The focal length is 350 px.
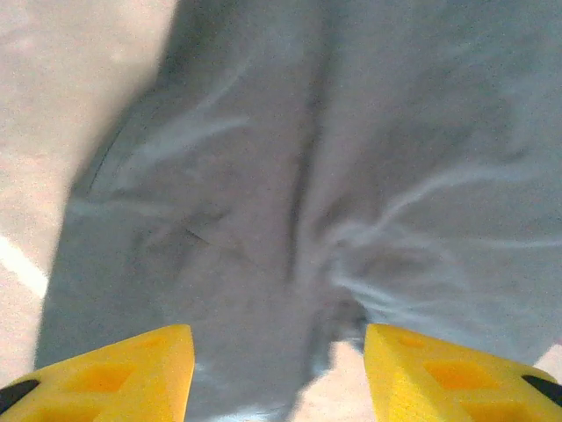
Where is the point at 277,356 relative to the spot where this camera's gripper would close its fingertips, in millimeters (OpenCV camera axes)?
(1, 74, 168)

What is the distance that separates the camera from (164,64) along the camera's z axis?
147mm

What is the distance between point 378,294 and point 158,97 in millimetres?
197

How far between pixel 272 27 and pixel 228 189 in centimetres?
8.3

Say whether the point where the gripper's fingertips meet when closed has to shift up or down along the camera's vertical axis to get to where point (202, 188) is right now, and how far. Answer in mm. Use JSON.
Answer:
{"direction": "up", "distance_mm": 48}

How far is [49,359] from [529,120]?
326 millimetres

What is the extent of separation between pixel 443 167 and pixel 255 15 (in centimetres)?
14.7

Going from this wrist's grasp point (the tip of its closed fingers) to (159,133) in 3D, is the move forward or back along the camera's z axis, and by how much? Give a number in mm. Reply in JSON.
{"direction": "forward", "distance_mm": 67}

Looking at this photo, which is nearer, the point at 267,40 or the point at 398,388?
the point at 398,388

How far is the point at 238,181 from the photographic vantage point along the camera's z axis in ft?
0.625

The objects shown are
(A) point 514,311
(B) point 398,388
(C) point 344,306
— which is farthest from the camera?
(A) point 514,311

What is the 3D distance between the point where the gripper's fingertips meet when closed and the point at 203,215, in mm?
111

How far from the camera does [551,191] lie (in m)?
0.251

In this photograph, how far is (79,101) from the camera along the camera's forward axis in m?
0.139

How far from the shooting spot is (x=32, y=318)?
0.173 metres

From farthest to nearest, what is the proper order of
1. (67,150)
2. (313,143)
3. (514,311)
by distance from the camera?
(514,311) → (313,143) → (67,150)

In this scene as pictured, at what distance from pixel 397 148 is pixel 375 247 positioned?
70 millimetres

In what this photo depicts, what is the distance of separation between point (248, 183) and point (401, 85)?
104 mm

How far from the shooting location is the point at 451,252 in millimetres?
253

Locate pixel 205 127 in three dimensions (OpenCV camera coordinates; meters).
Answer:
(-0.034, -0.042, 0.168)

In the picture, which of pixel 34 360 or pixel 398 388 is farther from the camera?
pixel 34 360

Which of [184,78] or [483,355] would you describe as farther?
[184,78]

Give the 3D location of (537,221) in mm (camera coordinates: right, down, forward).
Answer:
(199, 7, 259)

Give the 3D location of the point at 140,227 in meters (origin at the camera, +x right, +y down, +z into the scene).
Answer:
(-0.070, 0.008, 0.177)

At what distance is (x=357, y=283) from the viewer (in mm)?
247

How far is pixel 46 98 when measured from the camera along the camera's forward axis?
134 mm

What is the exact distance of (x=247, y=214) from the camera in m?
0.202
